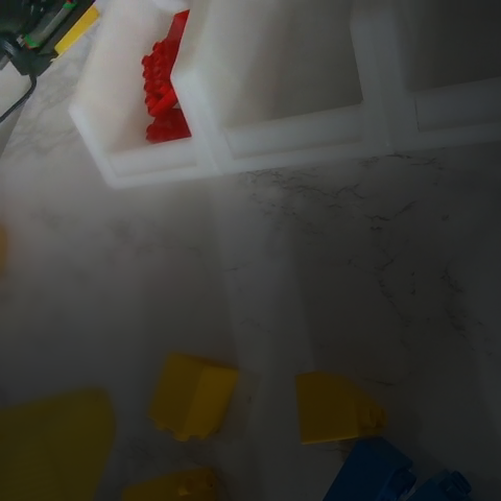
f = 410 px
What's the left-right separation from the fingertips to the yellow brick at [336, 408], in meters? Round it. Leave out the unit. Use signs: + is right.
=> 0.01
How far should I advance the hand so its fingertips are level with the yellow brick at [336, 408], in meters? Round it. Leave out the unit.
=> 0.07
